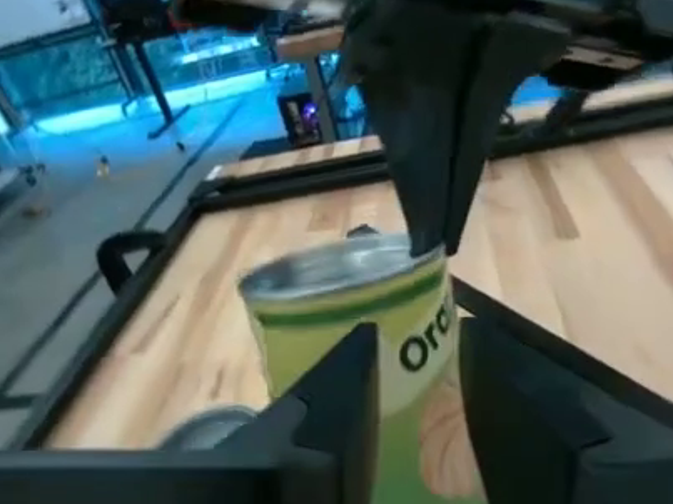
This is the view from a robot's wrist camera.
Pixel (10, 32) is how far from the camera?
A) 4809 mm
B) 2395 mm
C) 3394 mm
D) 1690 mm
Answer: A
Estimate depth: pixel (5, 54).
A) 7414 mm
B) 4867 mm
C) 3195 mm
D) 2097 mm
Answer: B
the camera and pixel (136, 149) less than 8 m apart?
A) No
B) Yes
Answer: B
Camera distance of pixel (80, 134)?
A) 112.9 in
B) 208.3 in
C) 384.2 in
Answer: B
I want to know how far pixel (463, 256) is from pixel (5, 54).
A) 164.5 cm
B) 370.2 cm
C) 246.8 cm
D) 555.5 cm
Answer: D
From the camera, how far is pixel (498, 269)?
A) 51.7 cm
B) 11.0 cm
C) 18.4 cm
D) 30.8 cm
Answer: A
